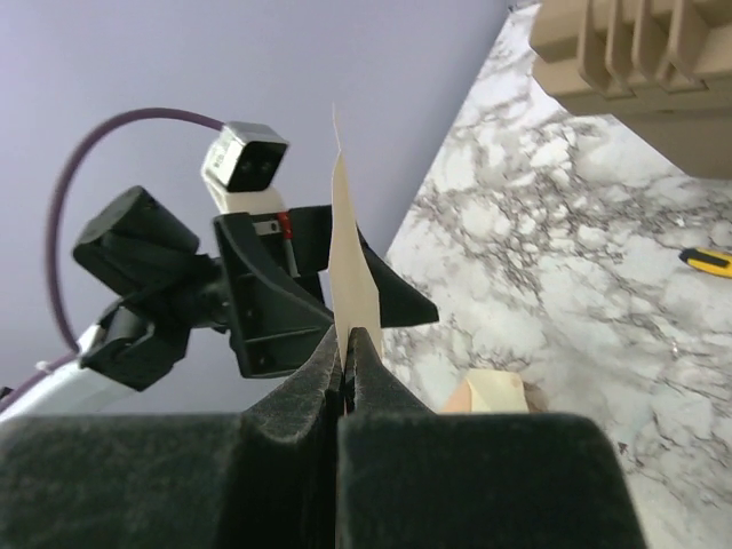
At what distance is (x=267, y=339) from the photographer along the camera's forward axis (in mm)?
269

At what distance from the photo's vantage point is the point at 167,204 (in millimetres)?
699

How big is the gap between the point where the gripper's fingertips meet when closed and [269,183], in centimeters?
20.7

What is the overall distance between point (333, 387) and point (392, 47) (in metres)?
0.784

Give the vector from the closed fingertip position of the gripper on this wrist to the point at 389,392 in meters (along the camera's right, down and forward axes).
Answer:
(0.010, 0.003, -0.060)

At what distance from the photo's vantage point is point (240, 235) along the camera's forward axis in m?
0.262

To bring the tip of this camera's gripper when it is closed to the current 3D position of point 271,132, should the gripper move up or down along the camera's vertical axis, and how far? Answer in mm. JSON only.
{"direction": "up", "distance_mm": 122}

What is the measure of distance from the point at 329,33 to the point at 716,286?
0.642 metres

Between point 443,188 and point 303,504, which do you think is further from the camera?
point 443,188

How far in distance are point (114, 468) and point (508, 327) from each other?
50.3cm

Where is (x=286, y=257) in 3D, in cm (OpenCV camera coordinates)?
(-5.9, -1.4, 32.1)

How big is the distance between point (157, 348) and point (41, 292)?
45.8cm

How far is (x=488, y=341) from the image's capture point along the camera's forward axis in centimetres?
51.8

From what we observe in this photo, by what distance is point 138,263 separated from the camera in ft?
1.021

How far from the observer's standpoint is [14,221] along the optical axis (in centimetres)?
63.3

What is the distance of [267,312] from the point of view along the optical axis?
10.66 inches

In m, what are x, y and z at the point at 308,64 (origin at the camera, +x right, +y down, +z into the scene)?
(-0.099, -0.344, 0.719)

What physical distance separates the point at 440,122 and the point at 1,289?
2.486ft

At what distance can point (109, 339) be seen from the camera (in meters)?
0.357

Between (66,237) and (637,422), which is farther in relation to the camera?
(66,237)

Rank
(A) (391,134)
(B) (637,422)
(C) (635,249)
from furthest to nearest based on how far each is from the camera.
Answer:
(A) (391,134) → (C) (635,249) → (B) (637,422)

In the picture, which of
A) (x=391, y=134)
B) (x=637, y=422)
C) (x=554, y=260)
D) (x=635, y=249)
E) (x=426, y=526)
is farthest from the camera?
(x=391, y=134)

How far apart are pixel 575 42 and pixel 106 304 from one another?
2.372 feet

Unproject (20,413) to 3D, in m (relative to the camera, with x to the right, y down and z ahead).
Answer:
(-0.320, 0.124, 0.406)

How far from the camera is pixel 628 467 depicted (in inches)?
13.54

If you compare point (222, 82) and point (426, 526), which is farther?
point (222, 82)

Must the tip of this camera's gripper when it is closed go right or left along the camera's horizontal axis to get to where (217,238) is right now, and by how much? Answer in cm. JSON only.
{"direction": "left", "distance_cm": 8.3}
